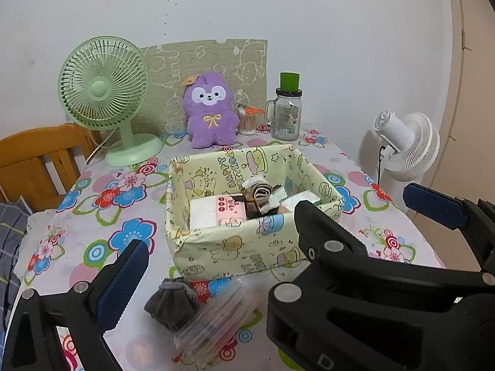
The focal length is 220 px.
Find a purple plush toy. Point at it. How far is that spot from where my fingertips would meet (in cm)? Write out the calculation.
Where the fingertips would meet: at (234, 236), depth ≈ 13.1 cm
Purple plush toy: at (210, 110), depth ≈ 53.1 cm
Ahead = object depth - fingertip depth = 53.1 - 13.1 = 40.0 cm
Right of the fingertips ≈ -6.3 cm
Down from the fingertips ≈ -21.2 cm
Straight-line distance = √(ahead² + right² + down²) = √(40.0² + (-6.3)² + (-21.2)²) = 45.7 cm
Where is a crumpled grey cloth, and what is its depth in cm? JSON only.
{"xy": [173, 304], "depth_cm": 19.1}
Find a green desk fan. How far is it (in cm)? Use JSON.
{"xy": [106, 89], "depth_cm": 35.4}
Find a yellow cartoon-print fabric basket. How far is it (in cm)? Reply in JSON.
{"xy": [251, 248], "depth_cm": 21.7}
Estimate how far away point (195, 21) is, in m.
0.489
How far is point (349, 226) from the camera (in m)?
0.314
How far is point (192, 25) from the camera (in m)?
0.496
